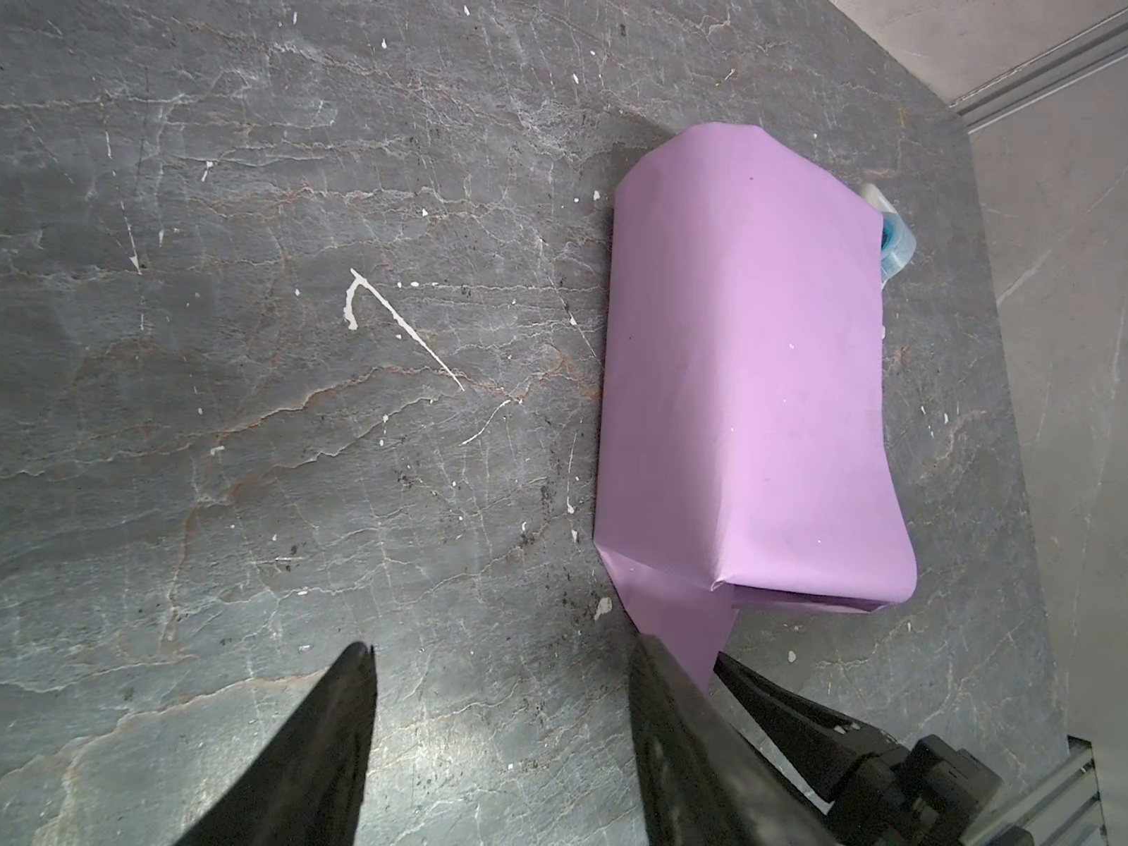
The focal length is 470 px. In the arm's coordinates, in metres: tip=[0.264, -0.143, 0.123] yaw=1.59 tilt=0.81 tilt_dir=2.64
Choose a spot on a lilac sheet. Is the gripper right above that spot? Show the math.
Lilac sheet: at (747, 509)
Where the gripper would land: (370, 592)
Offset right in the picture ≈ 0.128 m
Offset up in the picture ≈ 0.030 m
Picture right, in the arm's axes = (cos(yaw), sin(yaw)) = (cos(1.59), sin(1.59)) = (-0.019, 1.000)
Picture up, in the arm's axes = (-sin(yaw), cos(yaw)) = (-1.000, -0.019)
Move = offset right × picture right + offset up × picture up = 0.128 × (-0.019, 1.000) + 0.030 × (-1.000, -0.019) = (-0.032, 0.127) m
Target = tip + move = (0.264, -0.143) + (-0.032, 0.127) = (0.232, -0.016) m
Length of the move = √((-0.032)² + 0.127²) = 0.131 m
Lined up (within 0.02 m)? 0.131 ≥ 0.02, so no
